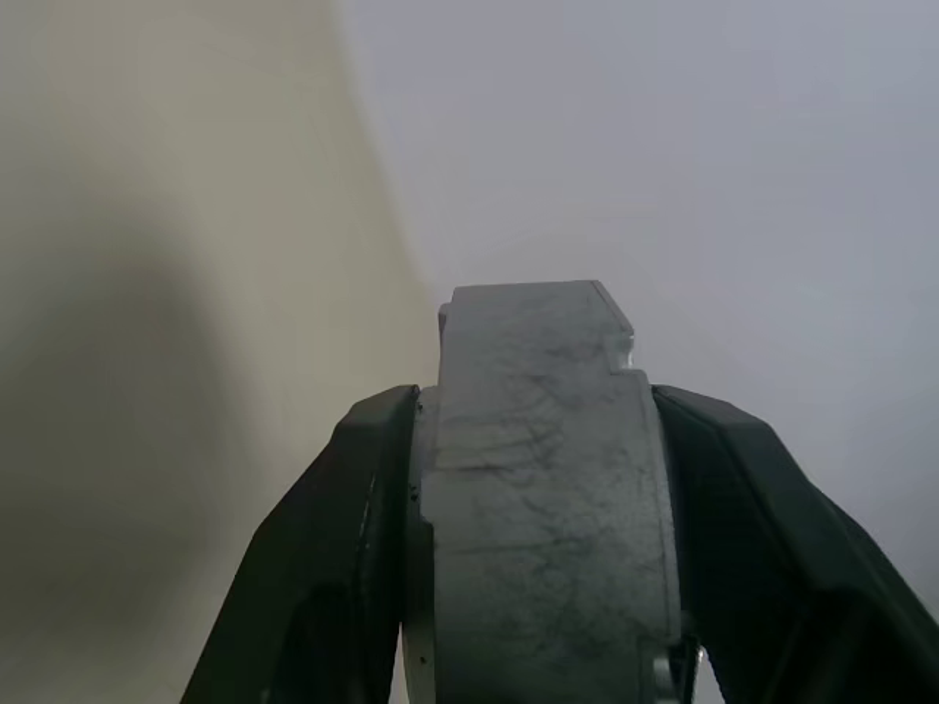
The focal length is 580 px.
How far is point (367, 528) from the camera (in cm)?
6.3
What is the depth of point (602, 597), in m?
0.06
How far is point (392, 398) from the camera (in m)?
0.09
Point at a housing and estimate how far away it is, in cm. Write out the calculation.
Position in the image: (543, 484)
Endpoints: (422, 506), (667, 485)
Apparent span = √((667 − 422)² + (506 − 485)²) = 246 px
True span ≈ 2.9 cm
Depth = focal length × true span ÷ apparent span = 580 × 2.9 ÷ 246 = 6.8 cm
